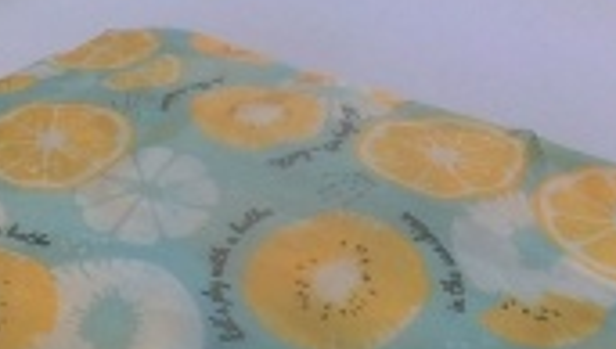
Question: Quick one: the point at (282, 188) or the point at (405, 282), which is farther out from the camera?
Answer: the point at (282, 188)

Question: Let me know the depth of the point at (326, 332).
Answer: 19.3 centimeters

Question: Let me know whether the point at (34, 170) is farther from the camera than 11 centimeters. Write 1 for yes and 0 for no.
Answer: 1

